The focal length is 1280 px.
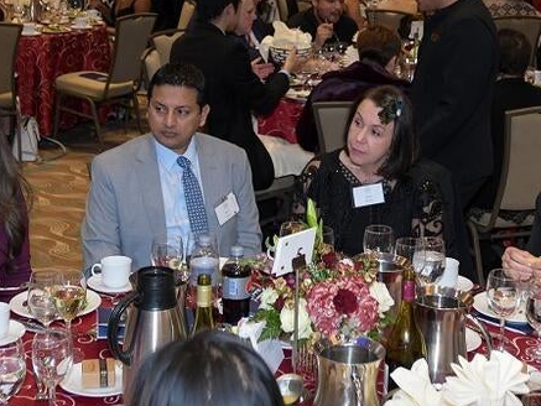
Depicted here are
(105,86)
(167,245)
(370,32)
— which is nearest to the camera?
(167,245)

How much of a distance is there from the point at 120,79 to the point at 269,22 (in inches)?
76.5

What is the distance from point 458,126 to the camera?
4970 mm

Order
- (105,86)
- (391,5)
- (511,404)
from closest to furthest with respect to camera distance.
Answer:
(511,404), (105,86), (391,5)

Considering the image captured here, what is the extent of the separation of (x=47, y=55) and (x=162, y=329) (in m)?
6.05

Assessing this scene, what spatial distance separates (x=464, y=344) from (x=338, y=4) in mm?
5628

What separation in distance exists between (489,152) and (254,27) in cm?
304

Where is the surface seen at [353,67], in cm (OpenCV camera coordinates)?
(37, -60, 568)

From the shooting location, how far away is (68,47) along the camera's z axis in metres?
8.48

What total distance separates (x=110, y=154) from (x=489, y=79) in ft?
5.86

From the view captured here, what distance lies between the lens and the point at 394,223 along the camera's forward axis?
398 cm

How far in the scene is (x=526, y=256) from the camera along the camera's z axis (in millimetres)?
3123

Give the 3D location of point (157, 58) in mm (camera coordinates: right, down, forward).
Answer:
(-618, -792, 7007)

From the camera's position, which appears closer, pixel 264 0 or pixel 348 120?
pixel 348 120

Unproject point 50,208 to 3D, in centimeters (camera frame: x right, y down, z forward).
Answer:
(-119, 3, 693)

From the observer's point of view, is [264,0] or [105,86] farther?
[264,0]

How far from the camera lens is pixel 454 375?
2.65 m

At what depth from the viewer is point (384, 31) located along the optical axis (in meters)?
5.96

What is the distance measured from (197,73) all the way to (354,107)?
52 cm

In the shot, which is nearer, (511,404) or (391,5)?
(511,404)

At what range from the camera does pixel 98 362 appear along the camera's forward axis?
273 cm

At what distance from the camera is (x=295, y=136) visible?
6261mm

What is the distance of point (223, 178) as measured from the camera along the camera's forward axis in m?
3.94
